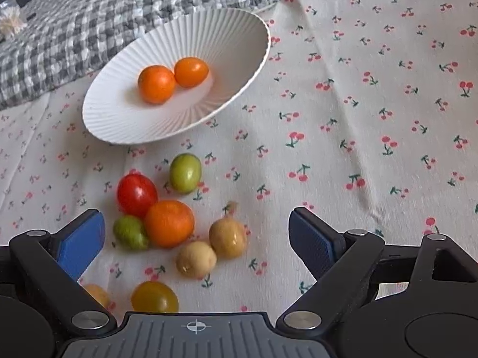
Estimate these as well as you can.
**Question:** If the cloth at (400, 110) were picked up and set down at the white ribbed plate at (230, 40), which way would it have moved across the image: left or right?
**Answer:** Left.

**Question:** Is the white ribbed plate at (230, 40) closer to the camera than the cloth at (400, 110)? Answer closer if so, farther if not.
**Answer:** Farther.

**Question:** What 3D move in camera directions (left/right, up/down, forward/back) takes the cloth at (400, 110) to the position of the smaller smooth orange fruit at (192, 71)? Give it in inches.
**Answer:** 6.6 inches to the left, then 1.8 inches up, then 4.9 inches forward.

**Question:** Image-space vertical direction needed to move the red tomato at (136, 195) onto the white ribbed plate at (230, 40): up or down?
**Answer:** Up.

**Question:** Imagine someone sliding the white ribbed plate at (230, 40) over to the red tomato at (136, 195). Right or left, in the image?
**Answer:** Left.

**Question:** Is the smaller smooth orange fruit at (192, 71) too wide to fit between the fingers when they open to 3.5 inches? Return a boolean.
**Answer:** False

